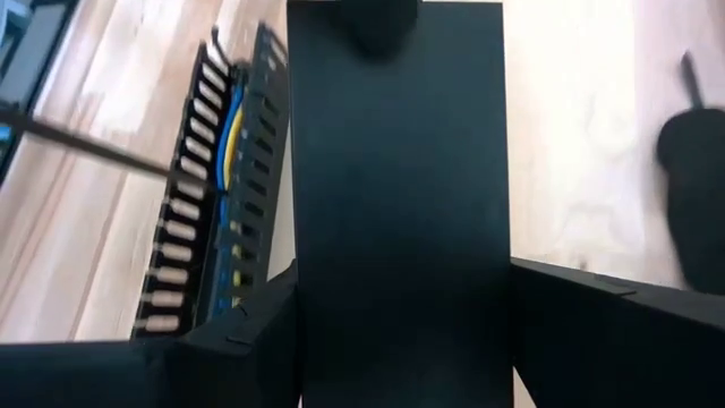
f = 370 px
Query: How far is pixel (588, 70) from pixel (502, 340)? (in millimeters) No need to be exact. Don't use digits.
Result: Two hundred five millimetres
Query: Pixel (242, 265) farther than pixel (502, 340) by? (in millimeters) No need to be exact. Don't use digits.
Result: One hundred thirty-four millimetres
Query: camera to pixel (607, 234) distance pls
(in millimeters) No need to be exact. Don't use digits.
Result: One hundred ninety-four millimetres
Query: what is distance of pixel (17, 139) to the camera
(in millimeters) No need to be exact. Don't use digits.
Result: Three hundred forty-seven millimetres
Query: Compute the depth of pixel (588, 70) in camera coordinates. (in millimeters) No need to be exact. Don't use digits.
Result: Two hundred twenty-two millimetres
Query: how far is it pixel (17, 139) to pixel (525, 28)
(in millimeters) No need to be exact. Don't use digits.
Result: Four hundred fifty-two millimetres
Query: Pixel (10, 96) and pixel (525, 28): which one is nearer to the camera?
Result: Pixel (525, 28)
